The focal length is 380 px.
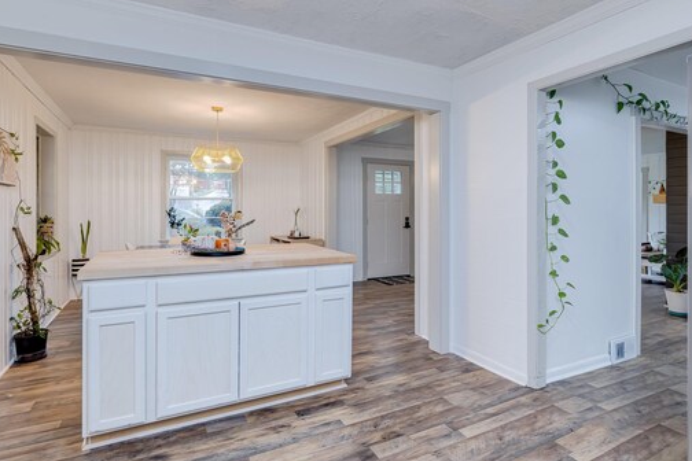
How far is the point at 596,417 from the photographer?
234 cm

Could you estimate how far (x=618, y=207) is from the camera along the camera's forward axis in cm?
314

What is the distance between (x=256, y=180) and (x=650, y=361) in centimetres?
544

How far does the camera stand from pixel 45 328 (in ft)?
11.6

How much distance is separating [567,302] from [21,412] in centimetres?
377

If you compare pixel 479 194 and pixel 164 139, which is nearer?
pixel 479 194

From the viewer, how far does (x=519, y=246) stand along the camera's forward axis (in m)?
2.79

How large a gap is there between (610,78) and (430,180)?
159 cm

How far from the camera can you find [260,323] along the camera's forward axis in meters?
2.33

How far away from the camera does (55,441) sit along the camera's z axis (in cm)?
203

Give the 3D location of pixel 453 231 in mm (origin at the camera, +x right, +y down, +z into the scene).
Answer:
(965, 5, 3397)

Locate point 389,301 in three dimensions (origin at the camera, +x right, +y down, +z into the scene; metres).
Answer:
(0.59, 0.97, 5.21)

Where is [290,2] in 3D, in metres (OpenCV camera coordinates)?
(-0.33, -1.34, 2.20)

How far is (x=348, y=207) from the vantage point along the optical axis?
6.54 metres

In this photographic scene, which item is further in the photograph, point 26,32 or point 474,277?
point 474,277

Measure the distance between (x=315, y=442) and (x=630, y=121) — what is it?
3474mm

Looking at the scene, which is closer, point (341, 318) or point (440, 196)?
point (341, 318)

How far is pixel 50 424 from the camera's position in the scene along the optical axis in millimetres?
2183

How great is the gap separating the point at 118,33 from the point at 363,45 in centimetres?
160

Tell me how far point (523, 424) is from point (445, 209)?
175 cm

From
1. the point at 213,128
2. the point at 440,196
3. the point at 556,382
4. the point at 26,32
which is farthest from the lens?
the point at 213,128

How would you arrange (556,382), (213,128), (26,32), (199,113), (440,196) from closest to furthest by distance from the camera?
1. (26,32)
2. (556,382)
3. (440,196)
4. (199,113)
5. (213,128)

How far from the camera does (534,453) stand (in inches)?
78.3
